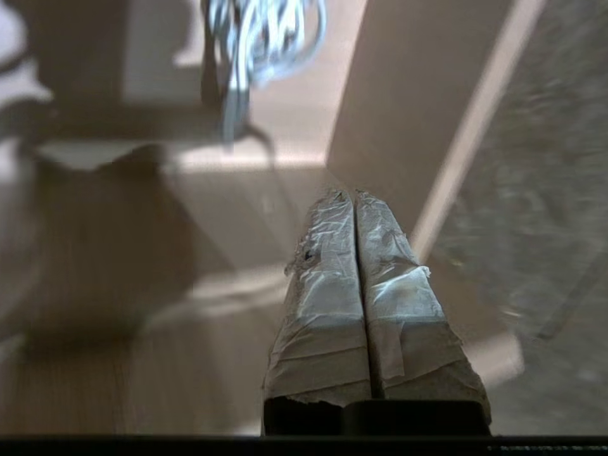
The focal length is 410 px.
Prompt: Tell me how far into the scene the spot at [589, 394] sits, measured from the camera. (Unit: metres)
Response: Maybe 0.298 metres.

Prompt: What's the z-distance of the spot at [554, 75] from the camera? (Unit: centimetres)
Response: Depth: 28.8 centimetres.

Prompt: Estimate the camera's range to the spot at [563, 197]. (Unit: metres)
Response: Approximately 0.296 metres.

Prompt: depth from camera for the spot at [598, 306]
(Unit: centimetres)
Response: 28.5 centimetres.

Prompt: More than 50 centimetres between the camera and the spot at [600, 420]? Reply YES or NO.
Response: NO

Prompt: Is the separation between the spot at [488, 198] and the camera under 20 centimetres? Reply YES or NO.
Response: NO

